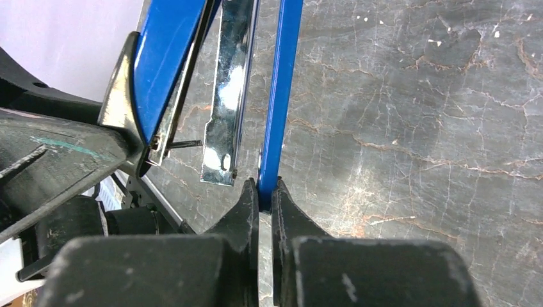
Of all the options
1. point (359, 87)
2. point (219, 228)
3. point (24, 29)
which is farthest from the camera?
point (24, 29)

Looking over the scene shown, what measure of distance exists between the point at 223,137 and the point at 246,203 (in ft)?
0.129

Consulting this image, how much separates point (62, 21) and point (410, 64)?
0.544 meters

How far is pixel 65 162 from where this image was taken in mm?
121

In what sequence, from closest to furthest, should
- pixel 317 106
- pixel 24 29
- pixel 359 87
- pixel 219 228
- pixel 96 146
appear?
pixel 219 228 → pixel 96 146 → pixel 359 87 → pixel 317 106 → pixel 24 29

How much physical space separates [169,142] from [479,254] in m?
0.199

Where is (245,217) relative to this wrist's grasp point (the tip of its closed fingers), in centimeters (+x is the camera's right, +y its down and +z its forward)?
(-0.7, 0.4, -5.7)

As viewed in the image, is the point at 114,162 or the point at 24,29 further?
the point at 24,29

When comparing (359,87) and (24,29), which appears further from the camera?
(24,29)

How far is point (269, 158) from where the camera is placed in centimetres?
12.1

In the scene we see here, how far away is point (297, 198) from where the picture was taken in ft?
0.859

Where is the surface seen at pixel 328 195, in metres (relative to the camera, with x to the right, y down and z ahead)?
(0.051, 0.036, 0.242)

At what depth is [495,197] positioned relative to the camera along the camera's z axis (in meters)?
0.172

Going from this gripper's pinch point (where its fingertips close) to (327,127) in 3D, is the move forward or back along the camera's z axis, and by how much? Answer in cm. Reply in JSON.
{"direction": "forward", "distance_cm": 9.4}

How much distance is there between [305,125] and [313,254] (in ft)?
0.757

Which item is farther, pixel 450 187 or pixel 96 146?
pixel 450 187

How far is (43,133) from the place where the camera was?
11.6 cm

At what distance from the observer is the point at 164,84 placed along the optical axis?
0.368 ft

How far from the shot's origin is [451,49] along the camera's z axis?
0.614 feet

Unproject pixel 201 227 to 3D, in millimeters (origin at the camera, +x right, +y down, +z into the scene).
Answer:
(-87, 92, 349)

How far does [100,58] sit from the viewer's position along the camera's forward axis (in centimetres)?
52.7

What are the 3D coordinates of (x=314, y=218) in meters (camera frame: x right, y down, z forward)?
(0.040, 0.058, 0.250)

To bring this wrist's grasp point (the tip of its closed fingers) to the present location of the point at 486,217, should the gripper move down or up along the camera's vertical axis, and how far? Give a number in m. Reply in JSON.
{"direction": "down", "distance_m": 0.023}

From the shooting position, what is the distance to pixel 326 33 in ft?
0.808

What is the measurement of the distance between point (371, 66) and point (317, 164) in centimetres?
9.3

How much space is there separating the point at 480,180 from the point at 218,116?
0.169 meters

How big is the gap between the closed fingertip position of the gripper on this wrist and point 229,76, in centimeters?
6.0
